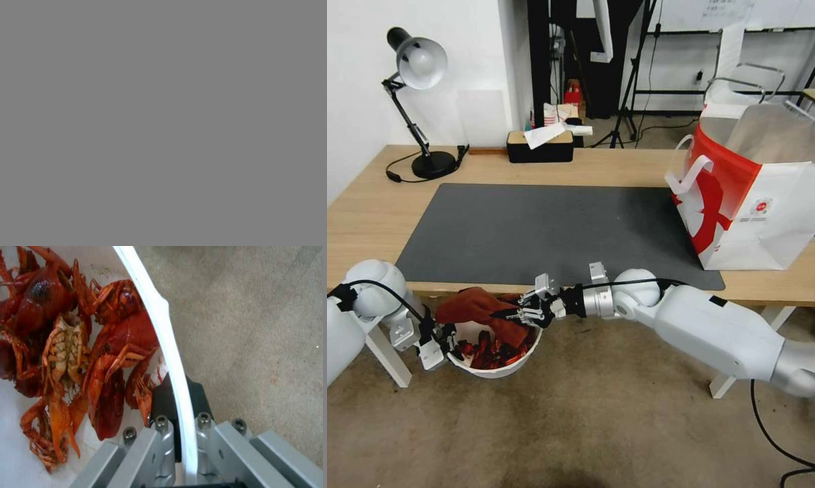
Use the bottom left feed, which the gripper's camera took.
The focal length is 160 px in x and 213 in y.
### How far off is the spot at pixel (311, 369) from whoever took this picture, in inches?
22.6

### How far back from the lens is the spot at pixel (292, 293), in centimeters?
58.6

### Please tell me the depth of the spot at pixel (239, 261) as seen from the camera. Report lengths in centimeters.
63.7

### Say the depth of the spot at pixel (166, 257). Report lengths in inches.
27.8

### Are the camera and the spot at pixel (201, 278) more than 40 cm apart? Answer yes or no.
yes

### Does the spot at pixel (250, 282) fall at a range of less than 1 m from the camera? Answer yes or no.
yes

